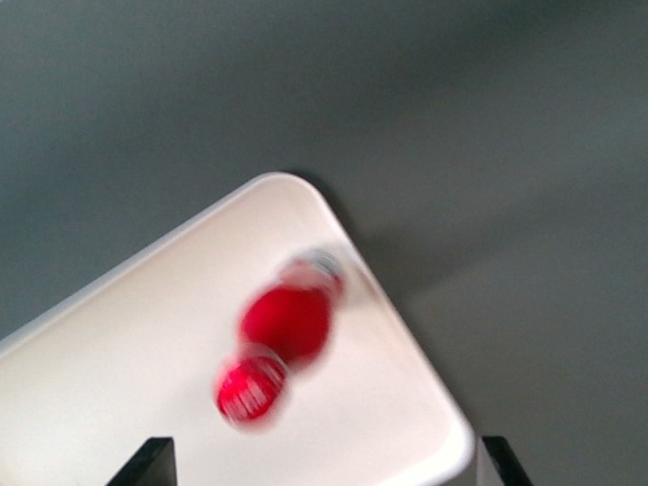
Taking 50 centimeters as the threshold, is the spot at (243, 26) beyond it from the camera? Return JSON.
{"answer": false}
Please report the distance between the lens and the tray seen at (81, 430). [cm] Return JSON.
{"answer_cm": 42}
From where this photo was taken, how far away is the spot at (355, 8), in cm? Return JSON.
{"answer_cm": 36}
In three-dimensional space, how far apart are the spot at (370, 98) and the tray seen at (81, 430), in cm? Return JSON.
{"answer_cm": 35}
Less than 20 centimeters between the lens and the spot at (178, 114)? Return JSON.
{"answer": false}
